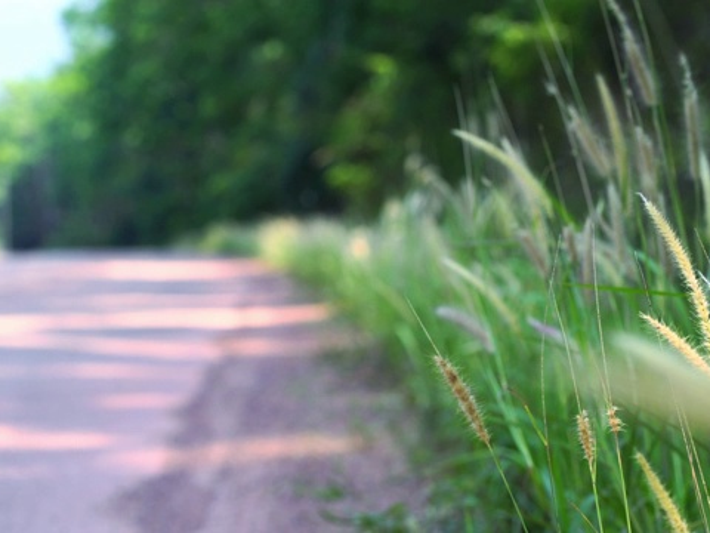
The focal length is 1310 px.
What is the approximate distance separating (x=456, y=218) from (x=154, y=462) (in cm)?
156

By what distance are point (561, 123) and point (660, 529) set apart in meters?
7.32

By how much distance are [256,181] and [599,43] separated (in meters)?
23.1

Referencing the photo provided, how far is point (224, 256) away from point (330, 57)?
45.8 ft

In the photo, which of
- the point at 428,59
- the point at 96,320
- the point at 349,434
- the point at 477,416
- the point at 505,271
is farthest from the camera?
the point at 428,59

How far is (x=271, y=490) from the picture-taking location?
15.1ft

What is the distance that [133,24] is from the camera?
32811 millimetres

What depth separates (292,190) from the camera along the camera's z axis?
98.9 ft

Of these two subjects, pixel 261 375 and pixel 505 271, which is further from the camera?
pixel 261 375

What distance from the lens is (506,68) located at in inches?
406

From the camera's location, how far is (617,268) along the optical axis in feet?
9.56

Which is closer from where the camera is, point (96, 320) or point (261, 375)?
point (261, 375)

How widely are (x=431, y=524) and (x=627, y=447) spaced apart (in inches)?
43.6

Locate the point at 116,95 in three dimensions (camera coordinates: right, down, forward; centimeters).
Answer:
(-672, -481, 3663)

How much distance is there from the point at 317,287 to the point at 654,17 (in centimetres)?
750

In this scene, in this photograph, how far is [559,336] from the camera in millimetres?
2641

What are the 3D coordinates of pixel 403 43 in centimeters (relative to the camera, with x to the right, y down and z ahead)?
(54, -250, 1465)

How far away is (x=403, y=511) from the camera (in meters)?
3.98

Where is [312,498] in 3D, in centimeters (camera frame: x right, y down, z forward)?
(-14, 80, 448)

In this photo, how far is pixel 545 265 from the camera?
2.63m

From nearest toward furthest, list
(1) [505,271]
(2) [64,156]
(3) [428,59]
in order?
1. (1) [505,271]
2. (3) [428,59]
3. (2) [64,156]

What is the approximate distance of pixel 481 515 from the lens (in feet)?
12.3

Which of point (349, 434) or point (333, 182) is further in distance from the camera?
point (333, 182)
